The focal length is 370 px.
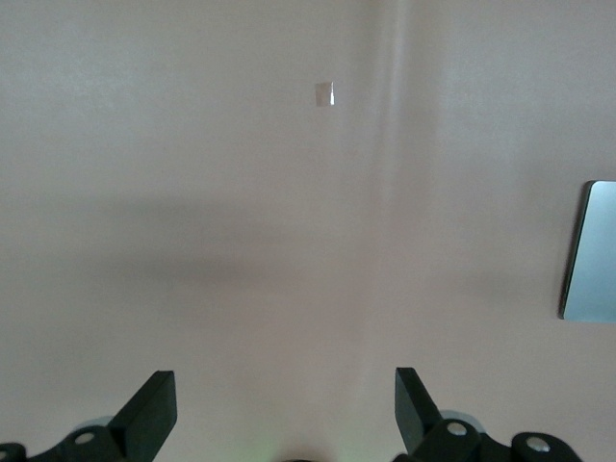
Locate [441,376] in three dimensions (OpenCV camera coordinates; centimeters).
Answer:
(20.8, 22.7, 59.4)

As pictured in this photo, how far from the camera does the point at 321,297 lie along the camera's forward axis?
0.56 metres

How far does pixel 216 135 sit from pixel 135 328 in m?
0.33

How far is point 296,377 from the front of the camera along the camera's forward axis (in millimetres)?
601

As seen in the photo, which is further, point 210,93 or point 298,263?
point 298,263

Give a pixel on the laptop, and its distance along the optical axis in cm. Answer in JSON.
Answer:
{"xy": [592, 252], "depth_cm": 53.3}

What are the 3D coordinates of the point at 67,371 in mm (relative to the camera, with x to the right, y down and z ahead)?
(-403, 225, 613)

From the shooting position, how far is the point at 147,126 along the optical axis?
0.51m

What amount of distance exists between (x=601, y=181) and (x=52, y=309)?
83.4 cm

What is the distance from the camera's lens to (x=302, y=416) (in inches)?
24.40

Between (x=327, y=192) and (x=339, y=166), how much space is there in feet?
0.13

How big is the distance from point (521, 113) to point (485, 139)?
55 mm

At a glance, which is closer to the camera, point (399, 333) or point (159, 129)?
point (159, 129)

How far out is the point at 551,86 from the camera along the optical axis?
0.48 metres

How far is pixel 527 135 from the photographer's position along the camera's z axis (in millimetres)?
498

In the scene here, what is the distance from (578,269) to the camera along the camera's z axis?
21.25 inches

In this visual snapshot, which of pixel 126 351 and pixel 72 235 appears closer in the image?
pixel 72 235

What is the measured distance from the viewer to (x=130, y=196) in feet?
1.76
